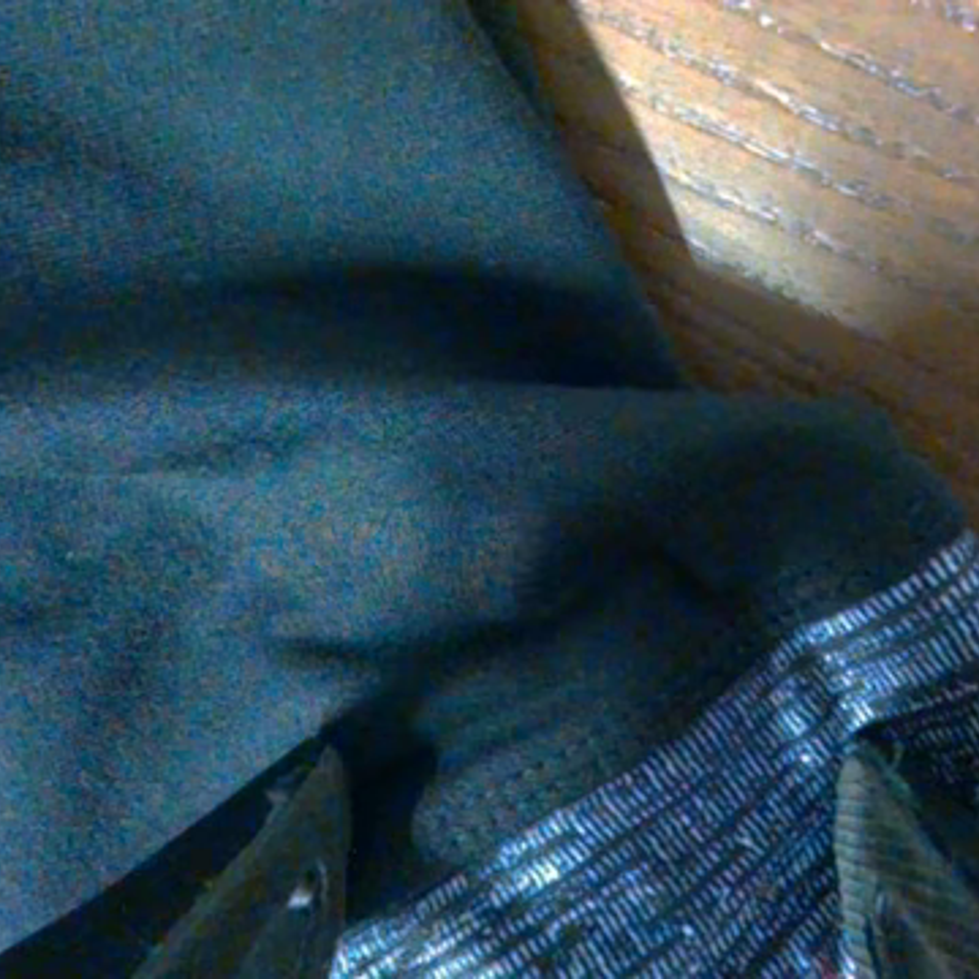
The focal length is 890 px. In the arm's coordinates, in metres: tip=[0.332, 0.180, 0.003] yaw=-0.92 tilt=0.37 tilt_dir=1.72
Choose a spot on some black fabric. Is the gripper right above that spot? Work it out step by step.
Black fabric: at (237, 466)
Where the gripper would land: (594, 809)
Offset right in the picture ≈ -0.044 m
Offset up in the picture ≈ 0.033 m
Picture right, in the arm's axes = (cos(yaw), sin(yaw)) = (cos(-0.92), sin(-0.92)) = (0.606, -0.796)
Picture up, in the arm's axes = (-sin(yaw), cos(yaw)) = (0.796, 0.606)
Move = offset right × picture right + offset up × picture up = -0.044 × (0.606, -0.796) + 0.033 × (0.796, 0.606) = (0.000, 0.055) m
Target = tip + move = (0.332, 0.180) + (0.000, 0.055) = (0.332, 0.235) m
Distance to move = √(0.000² + 0.055²) = 0.055 m
Lined up (within 0.02 m)? 0.055 ≥ 0.02, so no
